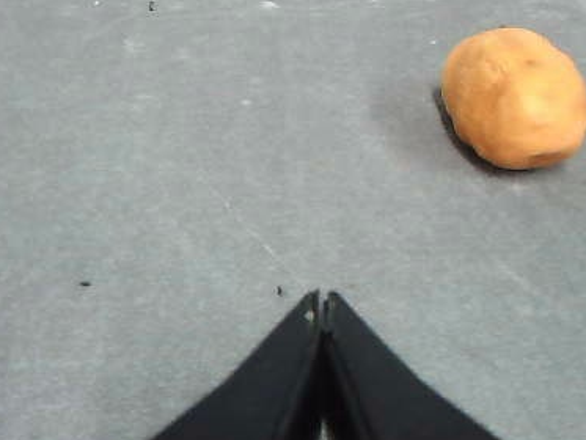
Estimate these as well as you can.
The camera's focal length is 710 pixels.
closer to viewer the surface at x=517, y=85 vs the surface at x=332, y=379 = surface at x=332, y=379
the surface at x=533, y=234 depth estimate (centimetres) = 30.9
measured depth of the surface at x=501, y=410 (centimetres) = 23.9
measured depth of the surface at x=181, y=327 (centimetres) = 25.7
